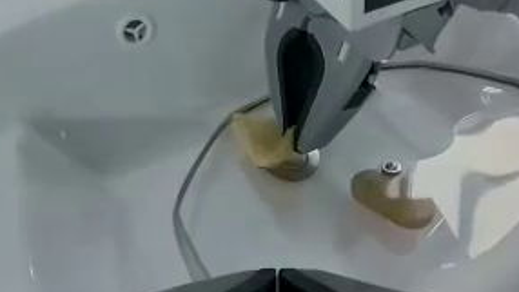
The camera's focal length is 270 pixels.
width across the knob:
0.035m
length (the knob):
0.058m
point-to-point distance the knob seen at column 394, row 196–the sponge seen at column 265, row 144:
0.108m
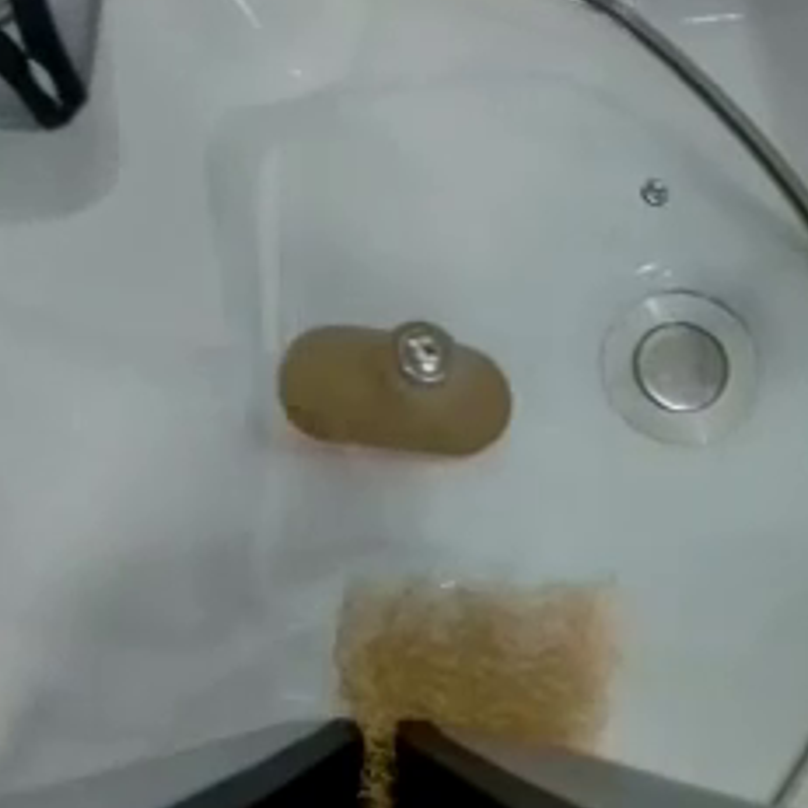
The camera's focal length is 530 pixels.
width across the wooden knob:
0.036m
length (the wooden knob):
0.070m
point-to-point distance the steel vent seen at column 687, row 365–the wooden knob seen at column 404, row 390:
0.118m
